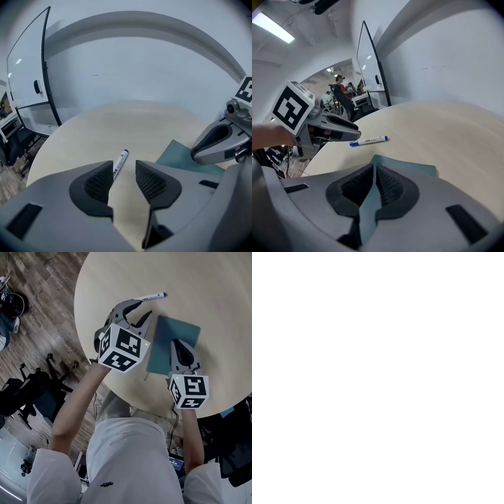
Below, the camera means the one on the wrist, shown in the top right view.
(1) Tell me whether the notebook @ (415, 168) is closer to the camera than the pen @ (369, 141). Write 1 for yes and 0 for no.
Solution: 1
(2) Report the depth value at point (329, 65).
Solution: The depth is 204.7 cm.
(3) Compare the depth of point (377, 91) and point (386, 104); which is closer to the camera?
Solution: Point (377, 91), it seems.
